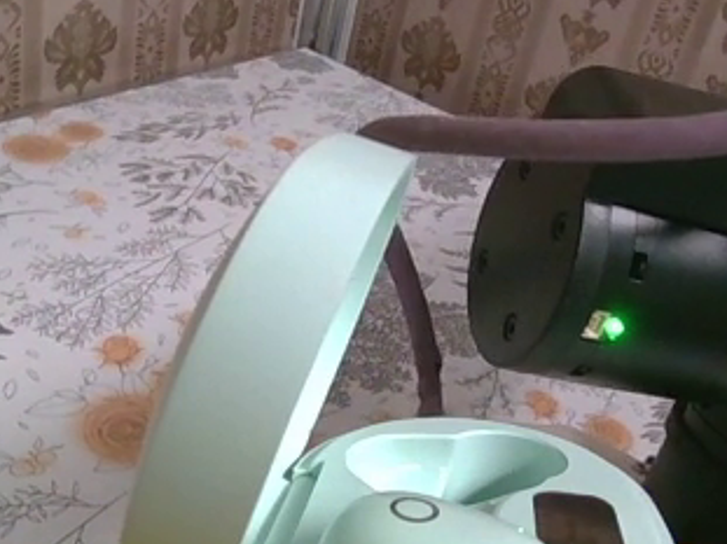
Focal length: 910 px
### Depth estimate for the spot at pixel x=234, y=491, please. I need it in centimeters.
7

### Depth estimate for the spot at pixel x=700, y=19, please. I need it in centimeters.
73

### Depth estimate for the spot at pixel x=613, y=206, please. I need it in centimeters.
18

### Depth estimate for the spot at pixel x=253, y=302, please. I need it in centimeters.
6

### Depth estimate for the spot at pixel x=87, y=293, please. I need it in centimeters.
49

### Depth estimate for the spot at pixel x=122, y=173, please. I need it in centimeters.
61

